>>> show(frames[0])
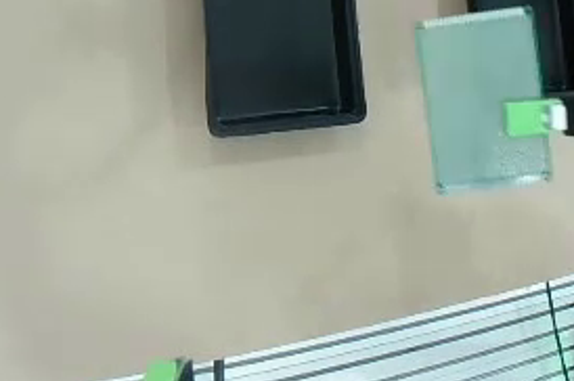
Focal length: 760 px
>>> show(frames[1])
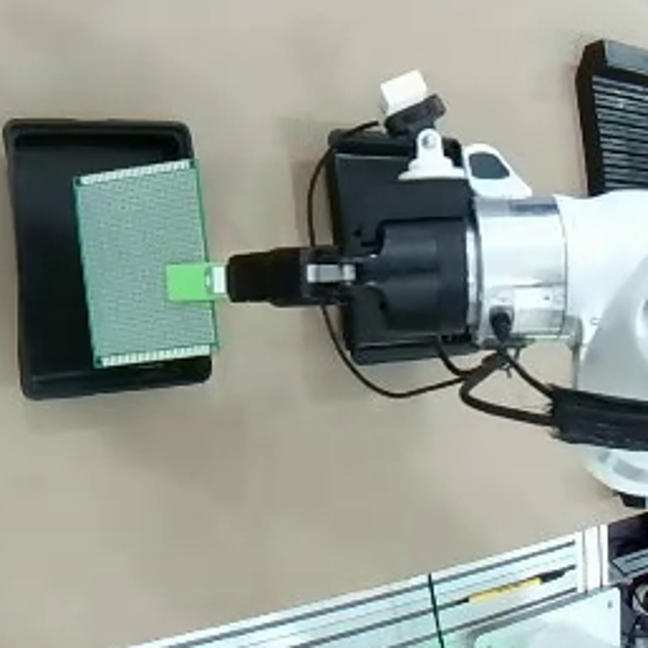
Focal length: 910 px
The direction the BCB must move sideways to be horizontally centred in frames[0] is left.
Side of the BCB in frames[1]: left.
